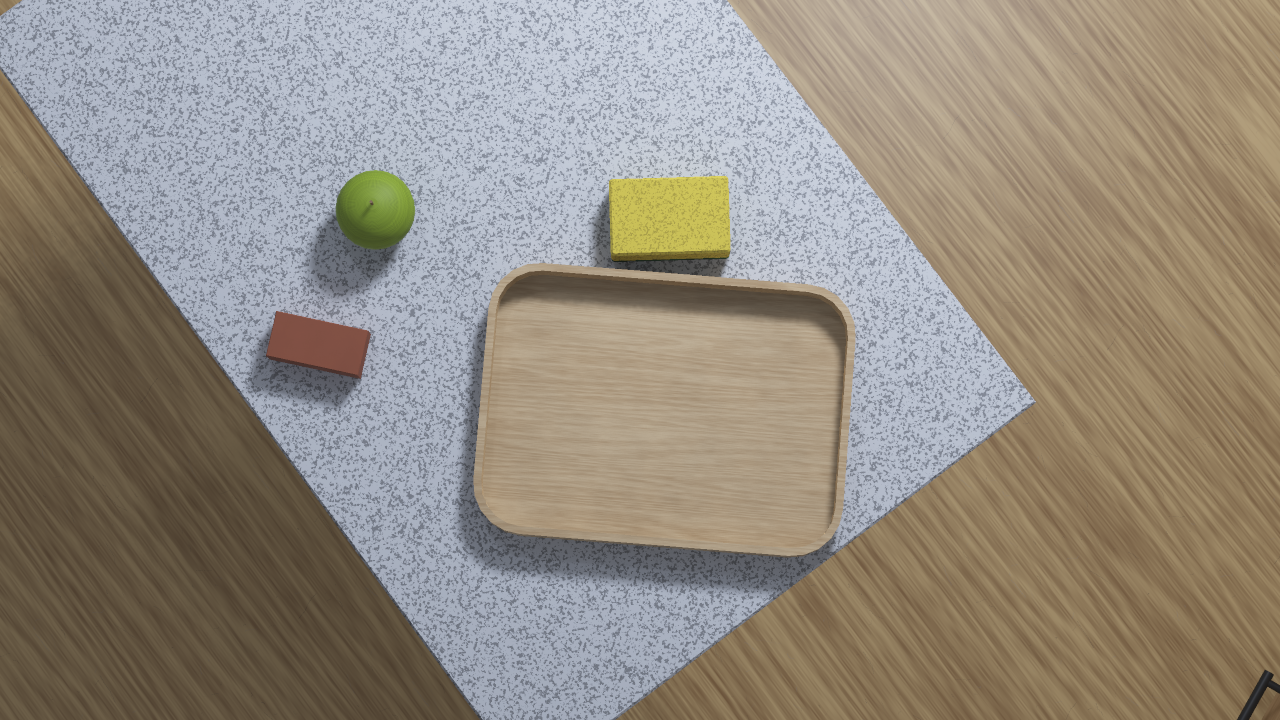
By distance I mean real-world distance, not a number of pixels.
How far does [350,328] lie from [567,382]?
0.606 feet

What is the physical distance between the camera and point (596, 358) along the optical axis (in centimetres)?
250.4

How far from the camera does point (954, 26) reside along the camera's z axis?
3.286m

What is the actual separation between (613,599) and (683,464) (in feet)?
0.411

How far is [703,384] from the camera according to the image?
8.208 ft

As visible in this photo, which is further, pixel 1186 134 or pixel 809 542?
pixel 1186 134

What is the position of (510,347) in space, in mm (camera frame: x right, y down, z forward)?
(-108, -10, 2506)

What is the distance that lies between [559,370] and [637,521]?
14.1cm

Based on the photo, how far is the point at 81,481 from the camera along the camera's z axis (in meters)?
3.230

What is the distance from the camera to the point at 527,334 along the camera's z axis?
2.507 metres

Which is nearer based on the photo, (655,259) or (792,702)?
(655,259)

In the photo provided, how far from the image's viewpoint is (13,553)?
126.82 inches

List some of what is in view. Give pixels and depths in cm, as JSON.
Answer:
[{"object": "tray", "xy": [665, 410], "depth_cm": 249.9}, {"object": "block", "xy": [318, 344], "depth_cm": 248.3}]

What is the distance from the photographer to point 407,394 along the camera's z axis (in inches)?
98.59

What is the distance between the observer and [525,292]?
251.1 cm

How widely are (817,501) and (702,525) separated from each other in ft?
0.318

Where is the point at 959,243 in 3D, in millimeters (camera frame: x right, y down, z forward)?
(345, -126, 3258)
